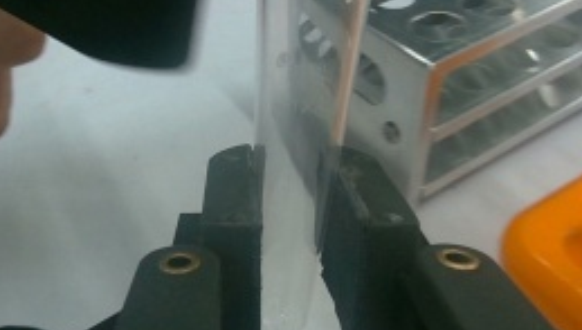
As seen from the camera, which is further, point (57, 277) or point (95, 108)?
point (95, 108)

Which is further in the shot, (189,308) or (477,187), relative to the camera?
(477,187)

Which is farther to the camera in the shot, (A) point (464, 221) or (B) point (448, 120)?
(A) point (464, 221)

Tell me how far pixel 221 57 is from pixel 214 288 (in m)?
0.260

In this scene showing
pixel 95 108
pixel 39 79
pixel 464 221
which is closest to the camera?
pixel 464 221

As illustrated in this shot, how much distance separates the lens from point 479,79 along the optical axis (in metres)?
0.197

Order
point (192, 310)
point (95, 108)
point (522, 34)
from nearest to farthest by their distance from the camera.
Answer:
point (192, 310)
point (522, 34)
point (95, 108)

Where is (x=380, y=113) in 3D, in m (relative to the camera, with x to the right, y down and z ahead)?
(0.033, -0.019, 0.189)

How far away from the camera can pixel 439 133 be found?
0.182 m

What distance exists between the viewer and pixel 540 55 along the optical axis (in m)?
0.205

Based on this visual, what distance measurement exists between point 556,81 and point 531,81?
3.6 centimetres

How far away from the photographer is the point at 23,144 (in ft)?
0.851

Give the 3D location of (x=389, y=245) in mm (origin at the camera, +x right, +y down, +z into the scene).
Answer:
(15, 13, 77)

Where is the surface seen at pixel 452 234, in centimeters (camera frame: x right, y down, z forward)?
(6.4, 2.8, 19.9)

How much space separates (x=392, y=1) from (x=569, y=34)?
82mm

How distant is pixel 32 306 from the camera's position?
0.184 metres

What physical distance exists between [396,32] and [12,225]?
0.610ft

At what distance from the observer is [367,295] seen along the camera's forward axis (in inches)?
3.12

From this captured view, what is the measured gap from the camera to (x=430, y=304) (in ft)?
0.220

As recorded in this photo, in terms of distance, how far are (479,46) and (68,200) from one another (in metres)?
0.186

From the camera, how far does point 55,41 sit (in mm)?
338

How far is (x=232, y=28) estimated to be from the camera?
1.093 feet

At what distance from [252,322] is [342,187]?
1.08 inches
